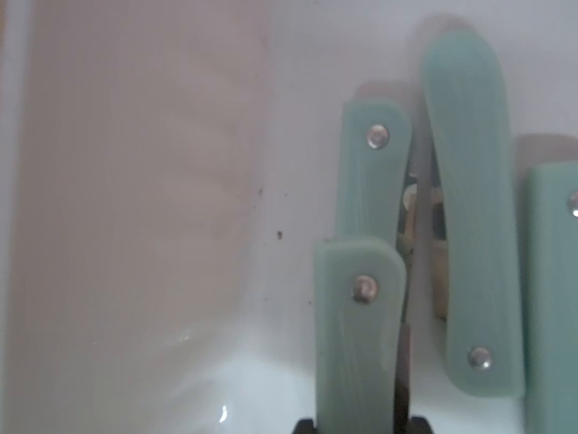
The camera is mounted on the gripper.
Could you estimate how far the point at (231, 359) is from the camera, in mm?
Around 129mm
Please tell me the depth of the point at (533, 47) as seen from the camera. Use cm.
Around 9.3cm
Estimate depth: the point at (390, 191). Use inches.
Around 4.0in
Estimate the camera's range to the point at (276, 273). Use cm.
Around 12.4cm
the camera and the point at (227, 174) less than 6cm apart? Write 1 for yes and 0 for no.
0
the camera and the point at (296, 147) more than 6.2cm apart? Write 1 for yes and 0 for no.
1
